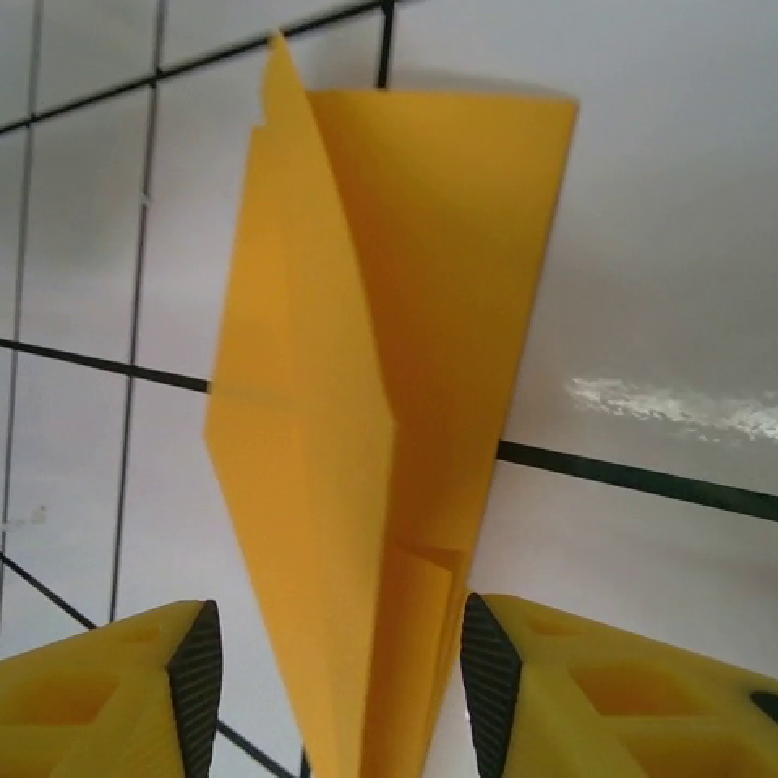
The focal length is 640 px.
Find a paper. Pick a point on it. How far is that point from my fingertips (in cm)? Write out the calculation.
Where the fingertips would meet: at (342, 632), depth ≈ 9.3 cm
Paper: at (396, 219), depth ≈ 14.6 cm
Forward = object depth - fingertip depth = 14.6 - 9.3 = 5.3 cm
Right of the fingertips ≈ 1.3 cm
Down from the fingertips ≈ -7.5 cm
Total distance = √(forward² + right² + down²) = √(5.3² + 1.3² + (-7.5)²) = 9.3 cm
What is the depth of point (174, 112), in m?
0.21
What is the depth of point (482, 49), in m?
0.13
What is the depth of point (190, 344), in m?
0.20
